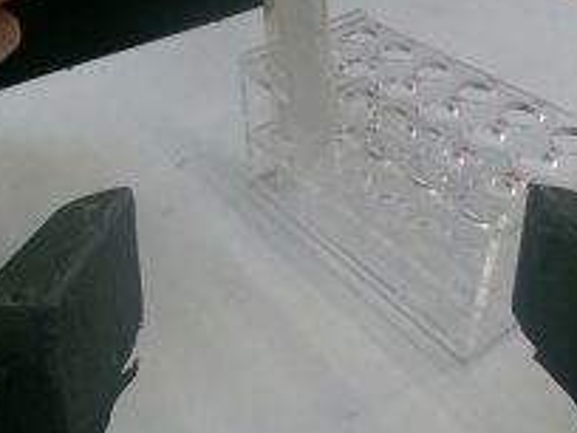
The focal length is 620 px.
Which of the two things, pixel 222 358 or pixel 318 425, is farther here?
pixel 222 358

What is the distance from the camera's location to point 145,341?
256 millimetres

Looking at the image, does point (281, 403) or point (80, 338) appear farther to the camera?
point (281, 403)

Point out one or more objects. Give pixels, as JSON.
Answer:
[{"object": "upright tube", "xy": [298, 52]}, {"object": "clear rack", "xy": [448, 179]}]

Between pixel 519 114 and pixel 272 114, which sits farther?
pixel 272 114

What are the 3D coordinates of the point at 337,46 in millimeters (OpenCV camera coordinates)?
(24, -82, 299)

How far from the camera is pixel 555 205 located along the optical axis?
0.310 ft

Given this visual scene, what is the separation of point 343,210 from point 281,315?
54 mm

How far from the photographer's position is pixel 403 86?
0.890 ft

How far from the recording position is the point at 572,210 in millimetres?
93

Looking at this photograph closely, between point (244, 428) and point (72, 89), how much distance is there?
28.3 cm

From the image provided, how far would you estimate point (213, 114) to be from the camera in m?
0.39

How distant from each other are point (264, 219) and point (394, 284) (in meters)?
0.08

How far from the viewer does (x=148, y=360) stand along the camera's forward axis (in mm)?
248

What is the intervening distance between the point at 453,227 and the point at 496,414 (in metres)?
0.07

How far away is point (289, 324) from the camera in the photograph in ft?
0.85

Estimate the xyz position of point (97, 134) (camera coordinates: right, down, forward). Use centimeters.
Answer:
(-11.6, -5.0, 37.4)

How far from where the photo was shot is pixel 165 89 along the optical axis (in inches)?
16.19
